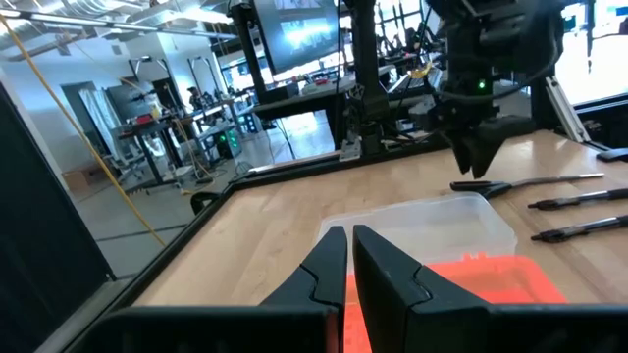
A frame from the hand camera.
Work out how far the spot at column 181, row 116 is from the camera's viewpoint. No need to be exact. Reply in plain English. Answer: Close to 14 feet.
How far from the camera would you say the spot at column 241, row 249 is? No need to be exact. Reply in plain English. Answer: The depth is 2 feet.
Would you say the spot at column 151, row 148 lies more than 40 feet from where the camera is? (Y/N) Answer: N
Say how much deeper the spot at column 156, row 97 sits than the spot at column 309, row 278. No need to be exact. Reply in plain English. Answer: That's about 14 feet.
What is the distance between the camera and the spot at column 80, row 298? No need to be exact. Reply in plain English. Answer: About 7 feet from the camera.
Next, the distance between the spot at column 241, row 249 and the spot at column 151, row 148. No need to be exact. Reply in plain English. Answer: Estimated: 16 feet.
